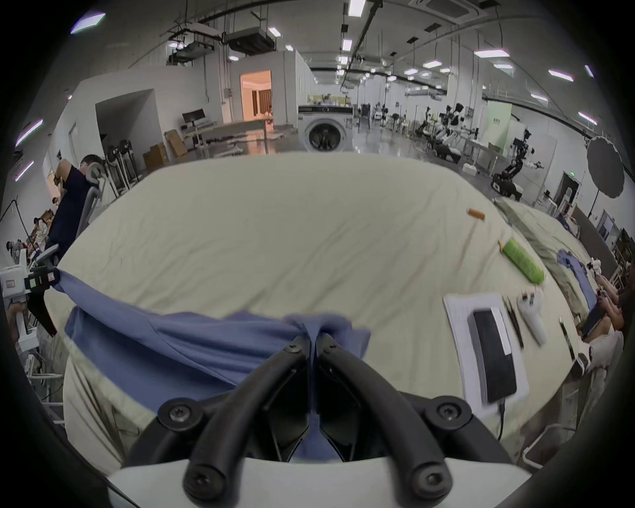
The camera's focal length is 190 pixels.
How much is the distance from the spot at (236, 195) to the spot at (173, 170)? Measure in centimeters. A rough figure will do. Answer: About 79 cm
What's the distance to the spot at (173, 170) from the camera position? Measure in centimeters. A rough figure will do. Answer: About 86 cm
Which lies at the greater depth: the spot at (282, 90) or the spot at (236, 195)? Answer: The spot at (282, 90)
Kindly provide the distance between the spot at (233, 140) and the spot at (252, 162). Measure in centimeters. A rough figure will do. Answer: About 549 cm
